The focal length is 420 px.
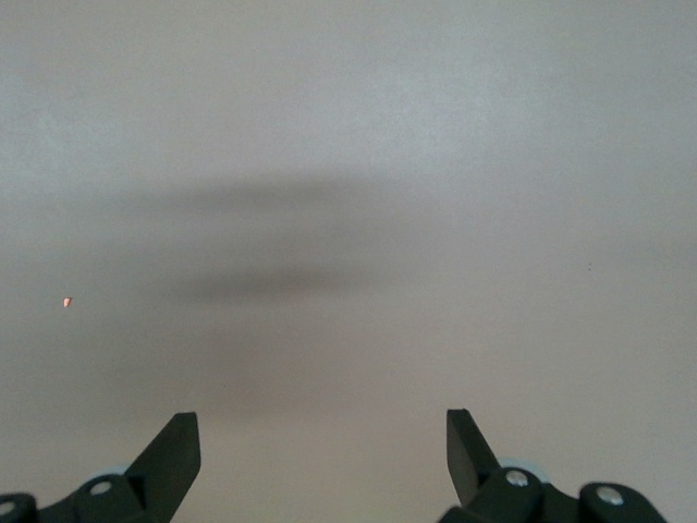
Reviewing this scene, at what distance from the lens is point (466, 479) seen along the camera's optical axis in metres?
0.12

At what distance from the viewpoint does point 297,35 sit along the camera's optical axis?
448 millimetres

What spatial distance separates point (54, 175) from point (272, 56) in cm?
29.1

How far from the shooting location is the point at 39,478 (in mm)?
594

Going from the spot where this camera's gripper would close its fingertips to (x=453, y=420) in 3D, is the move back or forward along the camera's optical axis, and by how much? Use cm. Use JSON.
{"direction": "back", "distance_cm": 2.3}

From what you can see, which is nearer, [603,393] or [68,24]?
[68,24]

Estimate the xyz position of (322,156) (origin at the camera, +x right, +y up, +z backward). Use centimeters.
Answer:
(-3.2, 12.2, -48.0)

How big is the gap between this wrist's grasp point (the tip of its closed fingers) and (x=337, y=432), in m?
0.44

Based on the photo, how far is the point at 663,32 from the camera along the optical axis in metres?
0.44

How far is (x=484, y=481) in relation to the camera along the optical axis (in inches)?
4.42

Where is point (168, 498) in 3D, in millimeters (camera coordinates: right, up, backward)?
(-54, -70, -123)

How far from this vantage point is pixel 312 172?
48.5cm

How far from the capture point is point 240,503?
601 millimetres

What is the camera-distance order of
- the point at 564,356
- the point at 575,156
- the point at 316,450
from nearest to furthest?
the point at 575,156, the point at 564,356, the point at 316,450

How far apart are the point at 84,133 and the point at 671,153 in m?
0.67

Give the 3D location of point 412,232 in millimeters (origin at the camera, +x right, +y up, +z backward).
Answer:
(72, 36, -502)

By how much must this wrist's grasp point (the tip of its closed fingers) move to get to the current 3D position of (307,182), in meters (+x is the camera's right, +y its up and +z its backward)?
(-0.040, 0.153, -0.324)

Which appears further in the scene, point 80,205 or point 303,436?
point 303,436

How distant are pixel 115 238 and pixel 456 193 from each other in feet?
1.35

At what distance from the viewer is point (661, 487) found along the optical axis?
0.59 m

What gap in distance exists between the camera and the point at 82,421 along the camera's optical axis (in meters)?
0.57

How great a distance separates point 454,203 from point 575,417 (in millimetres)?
340

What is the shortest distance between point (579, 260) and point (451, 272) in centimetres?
15.6

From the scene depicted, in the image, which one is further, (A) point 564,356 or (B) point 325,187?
(A) point 564,356

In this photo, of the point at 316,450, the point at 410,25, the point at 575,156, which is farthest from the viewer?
the point at 316,450

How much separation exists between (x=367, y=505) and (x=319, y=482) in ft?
0.26

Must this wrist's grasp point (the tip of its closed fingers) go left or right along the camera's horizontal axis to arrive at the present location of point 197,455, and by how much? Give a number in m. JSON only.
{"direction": "left", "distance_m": 0.044}
